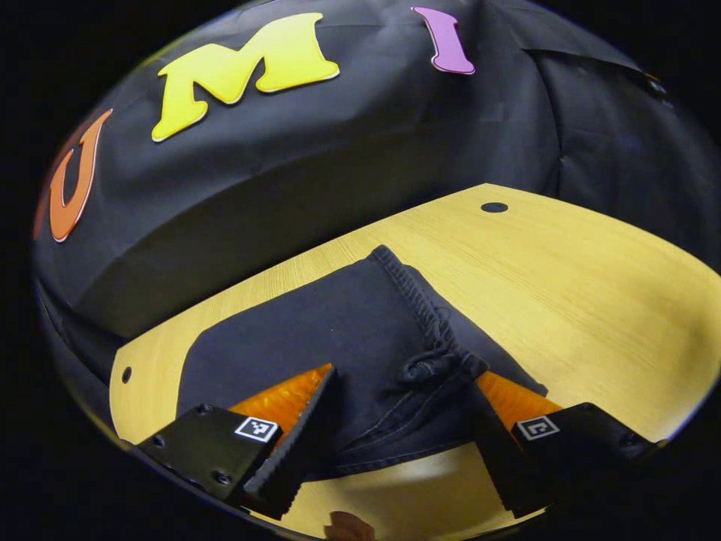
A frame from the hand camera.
Tell me how far into the scene the spot at <488, 246> sits, measured from the camera. 270 millimetres
depth from camera for the jeans near <342, 338> 197 millimetres
At what distance from the camera does the wooden table near <598, 300> appear? 142 millimetres
The spot at <500, 193> is how far from the camera? 392 millimetres
what's the gap in depth from the spot at <281, 391> to the spot at <277, 226> 278 millimetres
What depth does the camera see the spot at <280, 401> at? 100 millimetres
Length of the straight line joining the wooden table near <598, 300> and the spot at <277, 226>? 455 millimetres
how far is the spot at <299, 368> from the jeans near <342, 338> in real life 48 millimetres
